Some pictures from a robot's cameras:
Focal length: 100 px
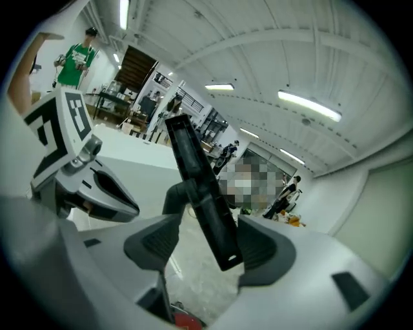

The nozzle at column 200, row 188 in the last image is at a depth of 5.6 inches.
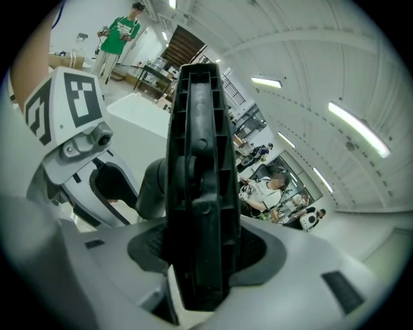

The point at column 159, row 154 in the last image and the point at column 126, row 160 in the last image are 14.0 inches apart.
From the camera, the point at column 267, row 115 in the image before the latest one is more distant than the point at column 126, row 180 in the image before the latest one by 79.8 inches.
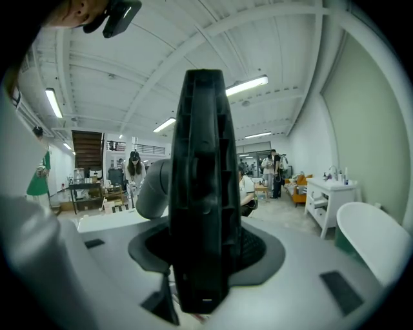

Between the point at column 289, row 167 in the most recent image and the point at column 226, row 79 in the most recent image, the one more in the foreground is the point at column 226, row 79 in the most recent image.
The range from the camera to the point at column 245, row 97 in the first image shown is 106.2 inches.
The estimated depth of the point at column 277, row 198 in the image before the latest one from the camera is 41.5 inches.
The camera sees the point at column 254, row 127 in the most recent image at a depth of 160.0 inches.
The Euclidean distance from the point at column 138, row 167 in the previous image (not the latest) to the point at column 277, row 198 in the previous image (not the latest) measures 67.0 inches.
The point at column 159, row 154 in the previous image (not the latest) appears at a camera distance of 36.2 inches.
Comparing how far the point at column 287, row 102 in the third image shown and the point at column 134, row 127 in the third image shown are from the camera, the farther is the point at column 134, row 127 in the third image shown.
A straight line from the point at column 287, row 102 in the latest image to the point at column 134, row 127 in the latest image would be 210.2 inches long.
